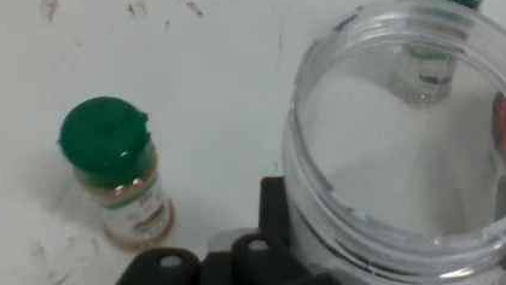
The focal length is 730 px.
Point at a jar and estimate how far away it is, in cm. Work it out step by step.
Position in the image: (106, 143)
Endpoints: (80, 183), (157, 162)
Size in the image = sqrt((157 - 80)**2 + (183 - 162)**2) = 80 px
Physical size ~ 3.4 cm
Distance from the camera = focal length * physical size / size in the image = 730 * 3.4 / 80 = 31.0 cm
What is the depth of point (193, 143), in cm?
42.2
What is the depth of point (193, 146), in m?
0.421
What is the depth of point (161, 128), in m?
0.427
